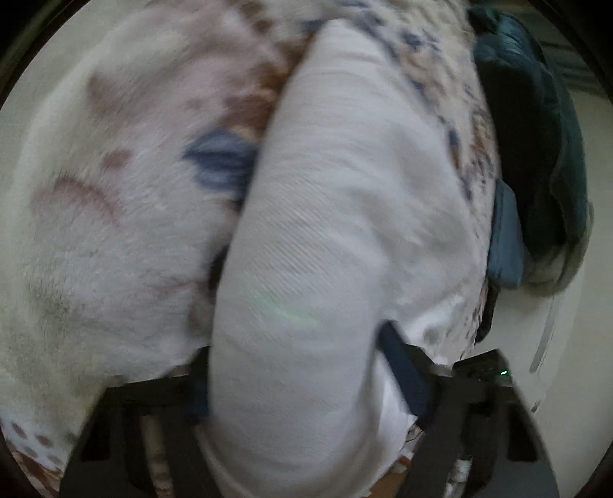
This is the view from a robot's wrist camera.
[request] Can you tell how far pixel <218, 90> is from the camera in centimeters? Number only.
[reply] 7.6
[request] What's the camera's distance to pixel <186, 161> in centimeters? Number only.
[reply] 7.8
[request] Camera-to-pixel <187, 125> range in centimeters? Number only.
[reply] 7.4
[request] distance pixel <284, 363> and pixel <218, 90>
Use centimeters. Number only.
[reply] 11.6
[request] distance from camera to pixel <284, 363> in centimeters? Number only.
[reply] 8.1
[request] Pixel <234, 104> — depth in centimeters? Number only.
[reply] 8.3
[request] What's the camera's distance to pixel <281, 334> in centimeters? Number only.
[reply] 8.1
[request] What distance is pixel <318, 322> from the camera at in centimeters? Number only.
[reply] 8.7
